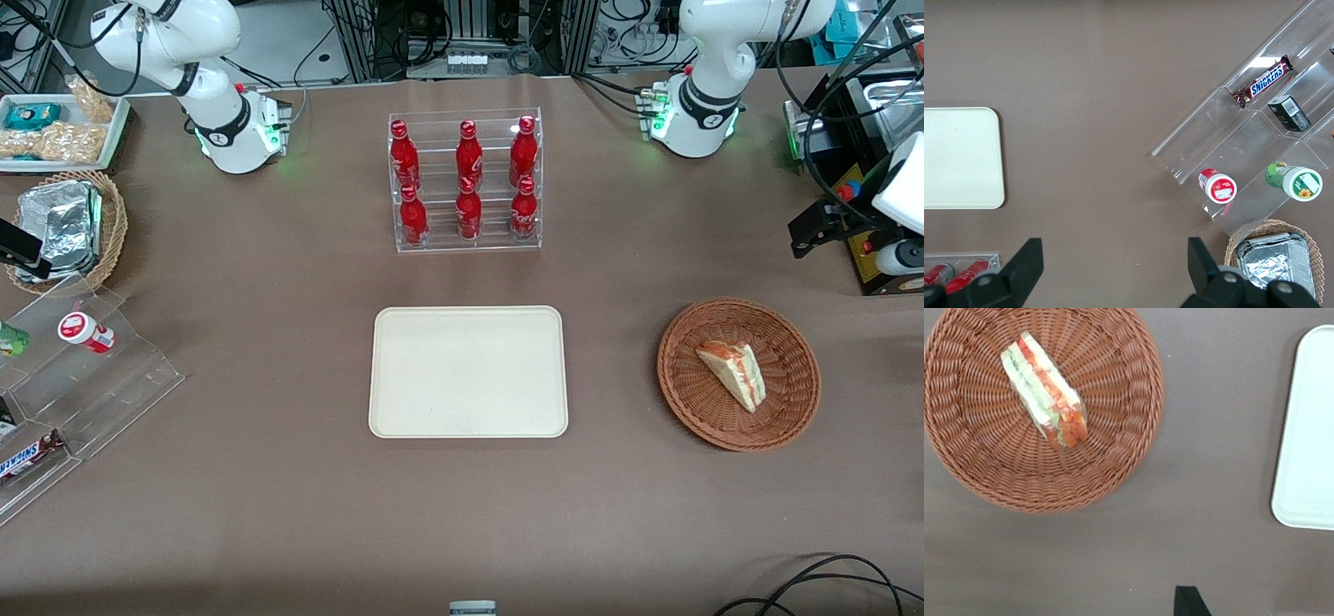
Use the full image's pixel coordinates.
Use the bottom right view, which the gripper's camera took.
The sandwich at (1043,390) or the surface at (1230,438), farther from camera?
the surface at (1230,438)
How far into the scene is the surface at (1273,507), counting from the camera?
63.4 centimeters
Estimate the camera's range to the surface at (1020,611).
64.5 centimeters
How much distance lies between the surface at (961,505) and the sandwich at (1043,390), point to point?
23.8 centimeters
